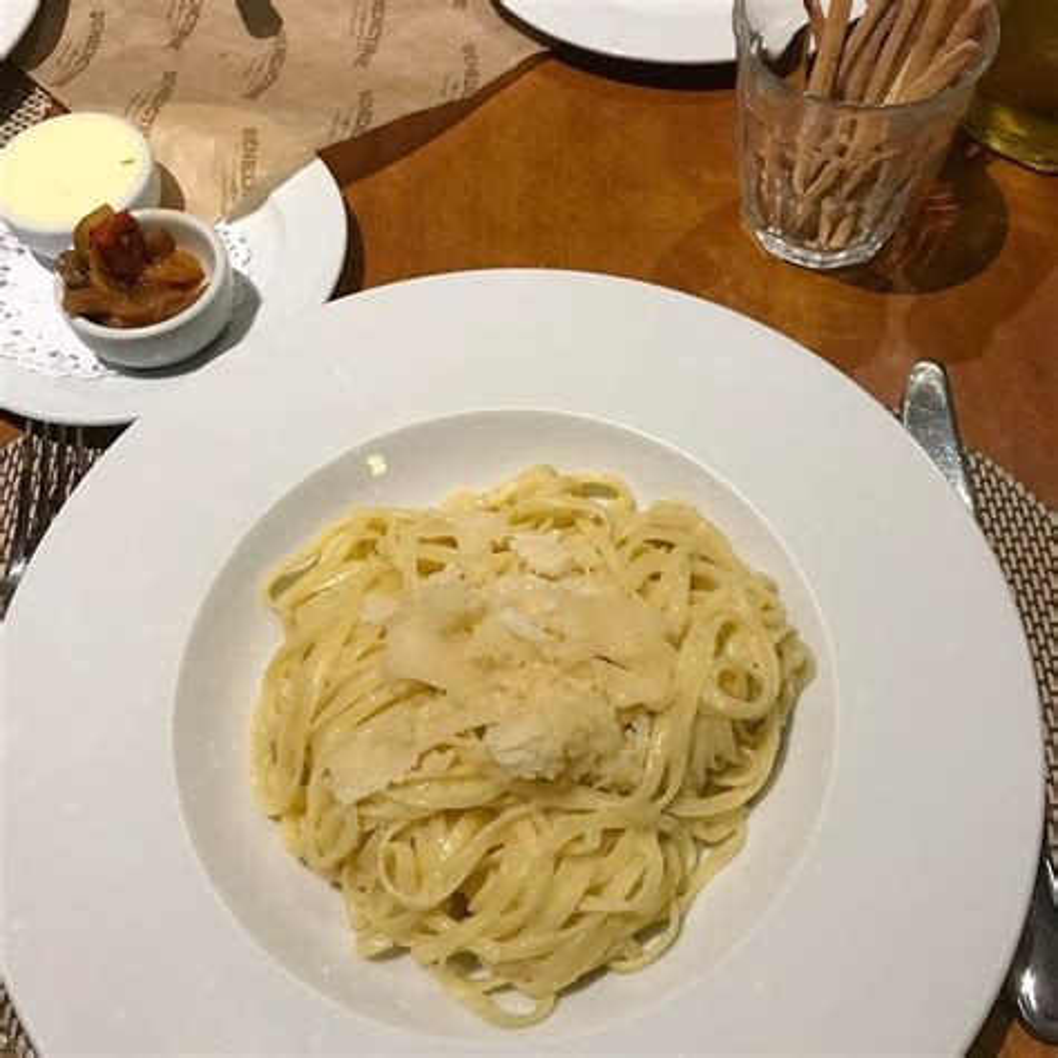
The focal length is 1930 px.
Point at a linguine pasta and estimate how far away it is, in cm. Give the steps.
Position in the image: (521, 726)
Opposite edges: (306, 860), (766, 579)
Size in the image = √((766 − 306)² + (860 − 579)²) = 539 px
Physical size ≈ 16.3 cm
Distance = focal length × physical size ÷ size in the image = 1930 × 16.3 ÷ 539 = 58.4 cm
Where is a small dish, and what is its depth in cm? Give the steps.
Position in the image: (179, 324)
Opposite edges: (112, 362), (222, 244)
Size in the image = √((222 − 112)² + (362 − 244)²) = 161 px
Physical size ≈ 5.7 cm
Distance = focal length × physical size ÷ size in the image = 1930 × 5.7 ÷ 161 = 68.3 cm
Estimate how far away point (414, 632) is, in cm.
57.9
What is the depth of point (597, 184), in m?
0.753
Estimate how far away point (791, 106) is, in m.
0.679
